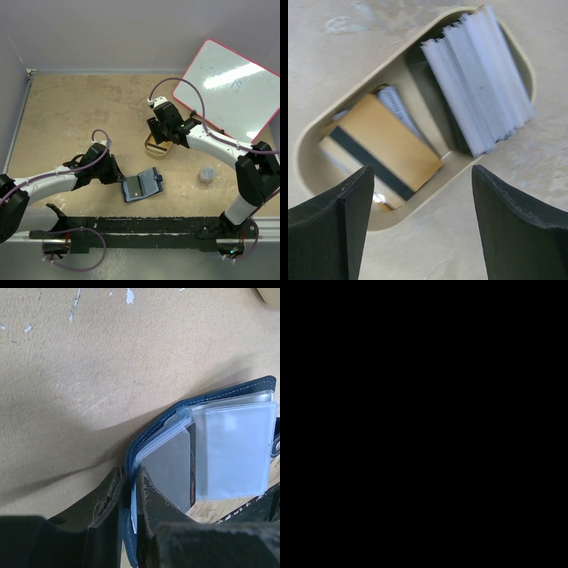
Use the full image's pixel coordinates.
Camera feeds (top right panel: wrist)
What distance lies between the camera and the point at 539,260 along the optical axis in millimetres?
63

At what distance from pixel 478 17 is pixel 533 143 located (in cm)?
14.0

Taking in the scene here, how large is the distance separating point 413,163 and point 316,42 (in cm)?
12.6

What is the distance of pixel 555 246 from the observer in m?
0.054

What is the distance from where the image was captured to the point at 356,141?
20.2 centimetres

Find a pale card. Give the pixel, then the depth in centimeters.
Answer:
(398, 108), 21.1 centimeters

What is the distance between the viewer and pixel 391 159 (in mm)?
210

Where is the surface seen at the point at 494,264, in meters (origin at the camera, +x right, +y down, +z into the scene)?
(0.027, 0.051, 0.102)

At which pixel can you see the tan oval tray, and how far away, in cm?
[299, 158], 18.5 cm

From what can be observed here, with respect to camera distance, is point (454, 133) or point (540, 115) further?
point (540, 115)

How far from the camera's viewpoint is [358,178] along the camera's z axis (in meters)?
0.117

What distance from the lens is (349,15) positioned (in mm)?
206

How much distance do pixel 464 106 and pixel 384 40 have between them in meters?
0.095

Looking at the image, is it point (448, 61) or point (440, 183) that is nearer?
point (448, 61)

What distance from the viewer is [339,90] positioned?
21.4 centimetres

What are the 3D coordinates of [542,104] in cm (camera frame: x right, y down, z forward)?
(11.0, -3.5, 24.5)

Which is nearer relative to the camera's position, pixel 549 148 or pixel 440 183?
pixel 440 183

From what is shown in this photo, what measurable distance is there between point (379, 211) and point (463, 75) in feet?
0.430

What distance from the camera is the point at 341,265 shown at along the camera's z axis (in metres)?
0.090
